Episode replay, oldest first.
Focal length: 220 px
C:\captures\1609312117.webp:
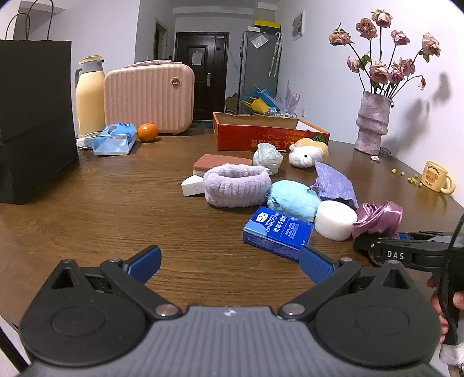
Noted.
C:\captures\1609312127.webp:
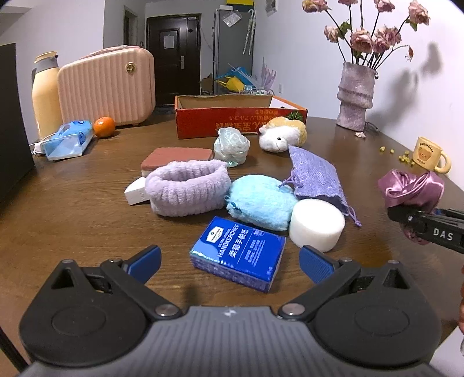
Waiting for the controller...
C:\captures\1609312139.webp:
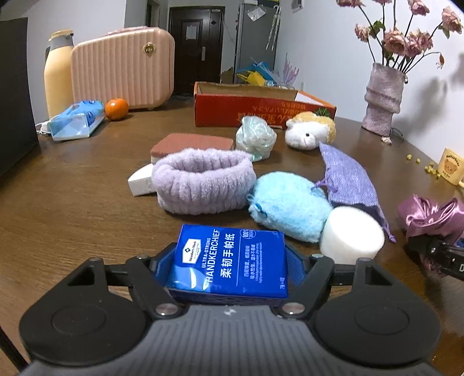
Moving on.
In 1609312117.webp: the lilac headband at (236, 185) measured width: 6 centimeters
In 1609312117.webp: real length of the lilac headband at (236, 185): 10 centimeters
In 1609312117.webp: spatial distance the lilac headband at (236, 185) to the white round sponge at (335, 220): 14 centimeters
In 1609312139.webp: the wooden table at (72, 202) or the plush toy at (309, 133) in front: The wooden table
